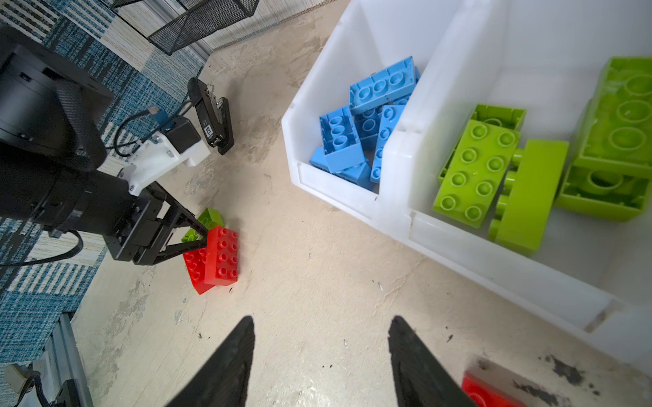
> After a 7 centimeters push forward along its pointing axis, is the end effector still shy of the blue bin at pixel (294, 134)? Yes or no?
Yes.
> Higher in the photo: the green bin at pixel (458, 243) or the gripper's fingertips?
The green bin at pixel (458, 243).
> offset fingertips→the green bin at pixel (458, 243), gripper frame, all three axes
Right: 8.3 centimeters, then up: 0.5 centimeters, then forward: 4.9 centimeters.
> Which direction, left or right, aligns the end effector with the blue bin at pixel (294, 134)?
Left.
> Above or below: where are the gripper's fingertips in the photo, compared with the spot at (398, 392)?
Above.
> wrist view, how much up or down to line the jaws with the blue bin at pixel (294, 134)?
Up: 4.3 centimeters.
